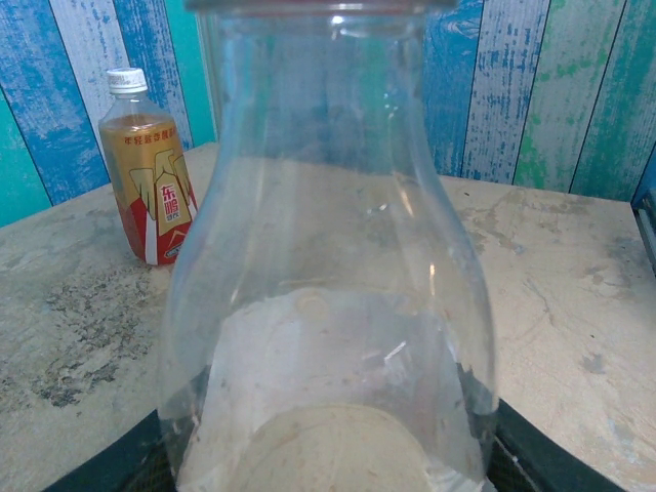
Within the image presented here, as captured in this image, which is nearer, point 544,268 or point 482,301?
point 482,301

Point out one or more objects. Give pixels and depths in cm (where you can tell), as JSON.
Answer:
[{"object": "amber bottle", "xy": [149, 168], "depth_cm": 36.1}, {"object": "clear bottle", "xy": [328, 256]}]

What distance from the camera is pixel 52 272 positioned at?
40.7 centimetres

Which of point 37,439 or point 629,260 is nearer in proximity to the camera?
point 37,439

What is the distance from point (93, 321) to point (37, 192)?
313 mm

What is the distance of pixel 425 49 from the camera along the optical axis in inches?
23.41

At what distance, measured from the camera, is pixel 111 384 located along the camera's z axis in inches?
11.07

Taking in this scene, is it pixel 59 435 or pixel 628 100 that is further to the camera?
pixel 628 100

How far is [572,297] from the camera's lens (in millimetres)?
353

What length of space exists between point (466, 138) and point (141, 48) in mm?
540

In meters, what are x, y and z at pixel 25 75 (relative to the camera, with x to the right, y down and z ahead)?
(-0.387, -0.218, 0.503)

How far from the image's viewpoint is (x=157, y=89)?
0.679m

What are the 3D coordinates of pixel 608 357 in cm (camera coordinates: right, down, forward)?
(20.7, 8.2, 29.4)

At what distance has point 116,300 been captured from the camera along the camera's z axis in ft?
1.196

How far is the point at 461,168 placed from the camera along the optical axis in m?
0.657

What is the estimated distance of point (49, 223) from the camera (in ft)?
1.643

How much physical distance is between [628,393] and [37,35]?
72.4cm

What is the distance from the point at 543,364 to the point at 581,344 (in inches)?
1.65
